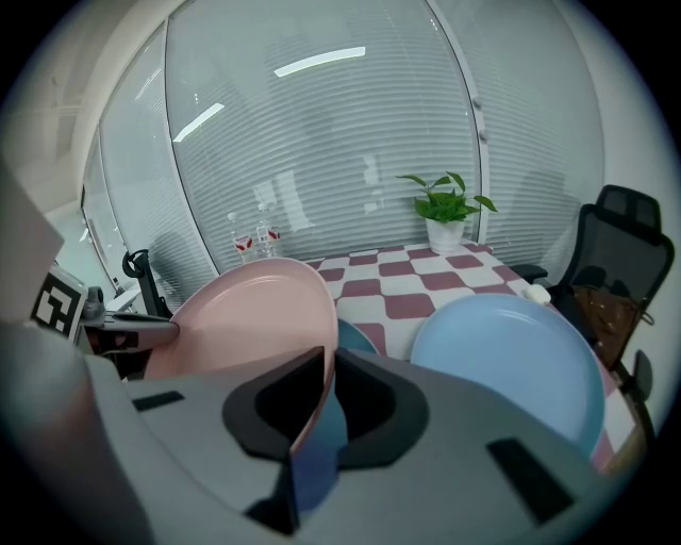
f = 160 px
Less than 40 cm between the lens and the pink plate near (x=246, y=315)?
yep
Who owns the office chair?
I can't tell from the photo who owns the chair.
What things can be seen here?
I can see a pink plate, blue plates, a checkered tablecloth, a potted plant, two clear bottles, a black office chair with a brown bag, and a glass wall with blinds.
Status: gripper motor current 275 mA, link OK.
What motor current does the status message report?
The status message reports a gripper motor current of 275 mA.
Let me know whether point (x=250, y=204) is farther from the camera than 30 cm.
yep
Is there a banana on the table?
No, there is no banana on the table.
